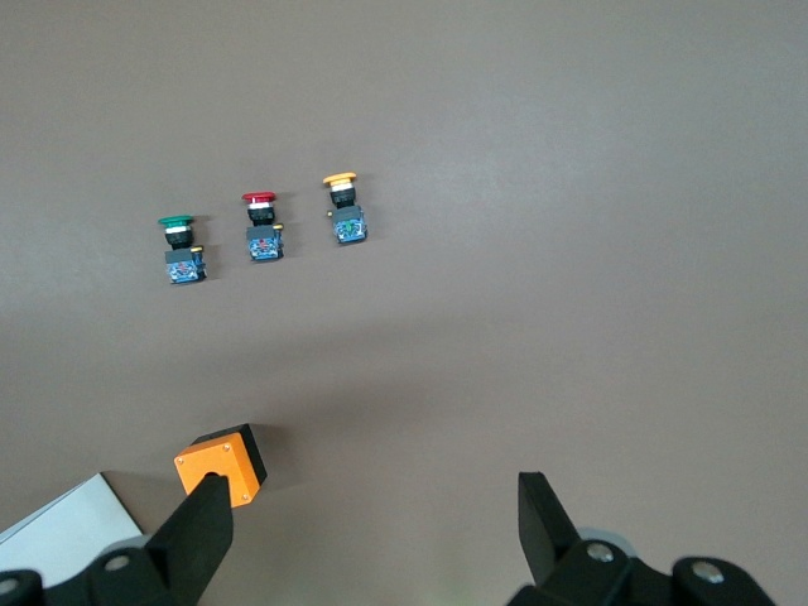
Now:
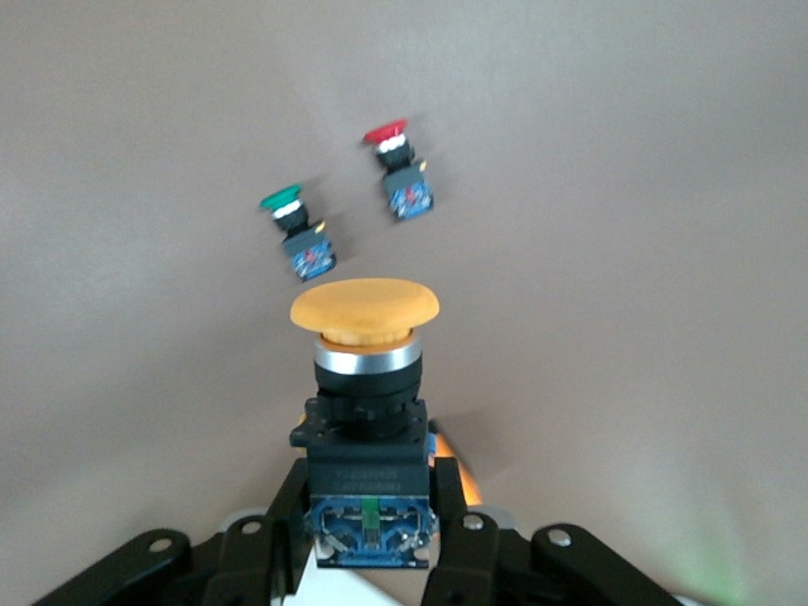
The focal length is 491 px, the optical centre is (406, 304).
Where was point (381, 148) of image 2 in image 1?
[251, 207]
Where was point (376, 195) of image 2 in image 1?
[246, 240]
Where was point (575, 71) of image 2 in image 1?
[402, 196]
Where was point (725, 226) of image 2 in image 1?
[496, 337]
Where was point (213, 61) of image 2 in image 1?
[162, 121]
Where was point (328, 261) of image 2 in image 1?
[195, 275]
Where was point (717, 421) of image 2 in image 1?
[473, 497]
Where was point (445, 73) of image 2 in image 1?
[313, 172]
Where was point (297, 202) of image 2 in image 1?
[184, 227]
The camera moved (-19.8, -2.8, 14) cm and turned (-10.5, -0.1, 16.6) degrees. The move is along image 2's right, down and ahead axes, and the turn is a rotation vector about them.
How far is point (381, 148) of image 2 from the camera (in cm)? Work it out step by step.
Same point in image 1: (251, 207)
Lens distortion: small
Without the rotation = (251, 207) rotated by (10.5, 0.1, -16.6) degrees = (209, 162)
Parallax in x = 209 - 381 = -172 px
Pixels from centre = 209 - 406 = -197 px
Depth = (focal length · move right - pixels from centre · move ahead) / parallax = (491 · (-19.8) - (-197) · 14) / (-172) = (-9721.8 - (-2758)) / (-172) = -6963.8 / (-172) = 40.5 cm
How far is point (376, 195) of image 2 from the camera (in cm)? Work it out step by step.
Same point in image 1: (246, 240)
Lens distortion: small
Without the rotation = (246, 240) rotated by (10.5, 0.1, -16.6) degrees = (217, 198)
Parallax in x = 217 - 376 = -159 px
Pixels from centre = 217 - 406 = -189 px
Depth = (focal length · move right - pixels from centre · move ahead) / parallax = (491 · (-19.8) - (-189) · 14) / (-159) = (-9721.8 - (-2646)) / (-159) = -7075.8 / (-159) = 44.5 cm
